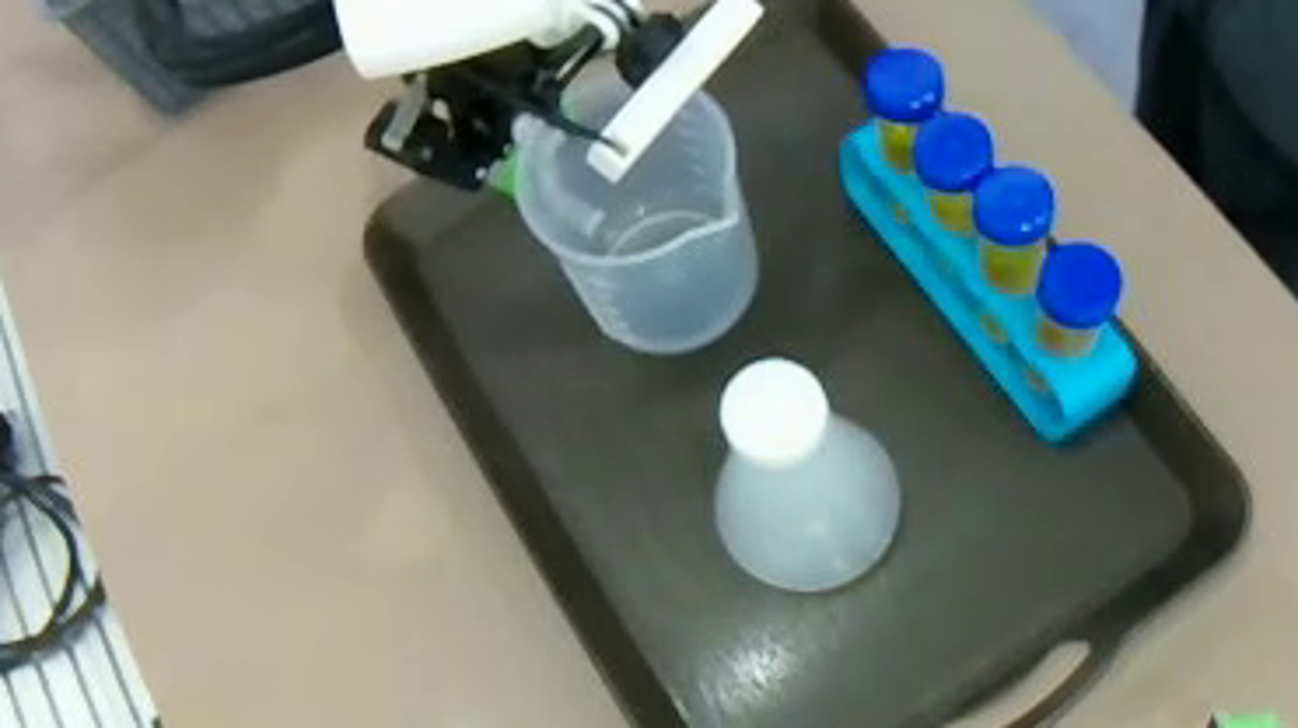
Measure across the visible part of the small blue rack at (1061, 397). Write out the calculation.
True size ≈ 18.0 cm
Edges: (842, 144), (1107, 409)
Size in pixels = √((1107 - 842)² + (409 - 144)²) = 375 px
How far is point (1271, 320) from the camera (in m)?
0.61
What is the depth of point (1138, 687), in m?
0.55
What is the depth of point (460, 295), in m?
0.64
